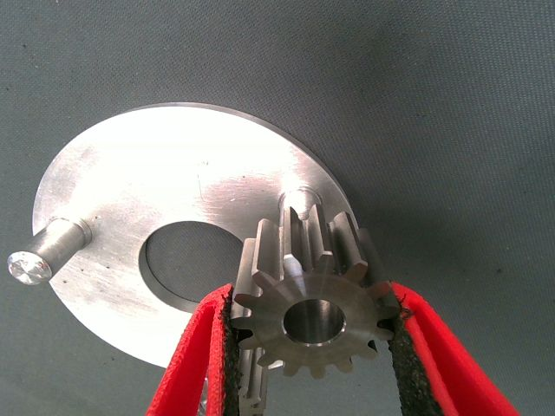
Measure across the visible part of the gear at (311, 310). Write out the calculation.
Real size ≈ 4.5 cm
Edges: (269, 220), (340, 370)
Size in the image = √((340 - 269)² + (370 - 220)²) = 166 px
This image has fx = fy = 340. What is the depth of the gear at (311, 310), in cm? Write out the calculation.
Depth = focal length × real size / size in the image = 340 × 4.5 / 166 = 9.2 cm
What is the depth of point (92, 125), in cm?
11.7
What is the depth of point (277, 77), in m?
0.109
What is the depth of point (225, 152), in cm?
11.4
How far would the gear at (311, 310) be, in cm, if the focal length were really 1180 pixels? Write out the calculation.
Depth = focal length × real size / size in the image = 1180 × 4.5 / 166 = 32.0 cm
